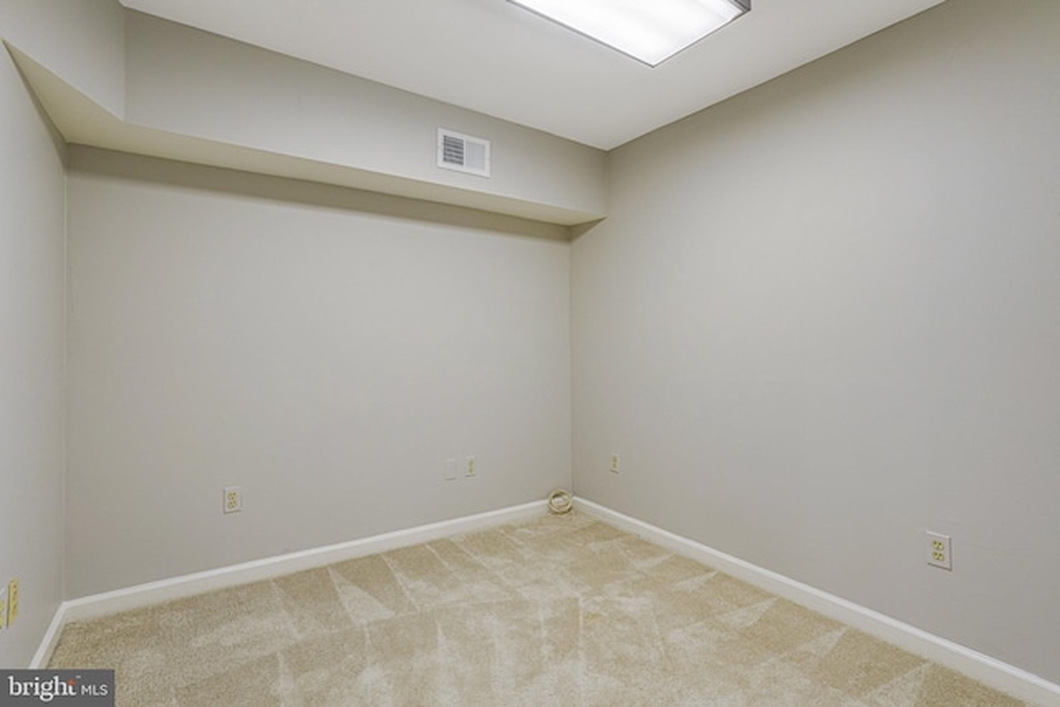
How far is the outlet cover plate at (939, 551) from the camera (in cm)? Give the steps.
Opposite edges: (939, 533), (940, 568)
Actual span: about 14.1 cm
Span in the image = sqrt((940 - 939)^2 + (568 - 533)^2) = 35 px
Focal length: about 510 px
Distance from the camera = focal length * actual span / span in the image = 510 * 14.1 / 35 = 205.5 cm
